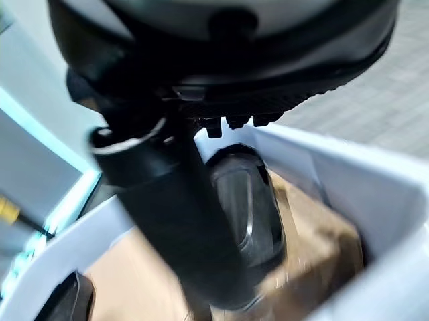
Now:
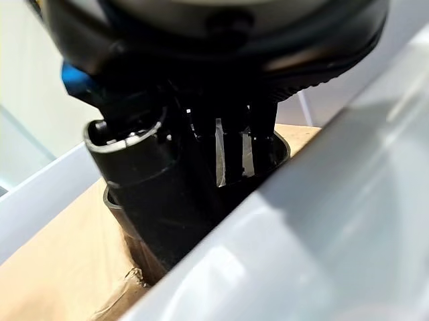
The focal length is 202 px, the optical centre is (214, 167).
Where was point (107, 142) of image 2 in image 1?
on the gripper
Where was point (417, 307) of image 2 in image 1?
out of view
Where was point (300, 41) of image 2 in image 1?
on the gripper
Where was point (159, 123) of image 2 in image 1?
on the gripper
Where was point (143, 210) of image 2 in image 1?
on the gripper
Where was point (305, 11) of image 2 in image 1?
on the gripper
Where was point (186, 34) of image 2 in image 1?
on the gripper
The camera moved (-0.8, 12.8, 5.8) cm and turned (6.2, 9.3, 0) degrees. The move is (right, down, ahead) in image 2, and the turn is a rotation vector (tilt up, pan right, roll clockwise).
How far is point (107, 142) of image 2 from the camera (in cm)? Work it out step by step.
Match in image 1: it moves with the camera, so can't triangulate
Depth ~ 6.0 cm
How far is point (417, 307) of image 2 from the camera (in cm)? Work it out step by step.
Match in image 1: out of view, so can't triangulate
Depth ~ 6.8 cm
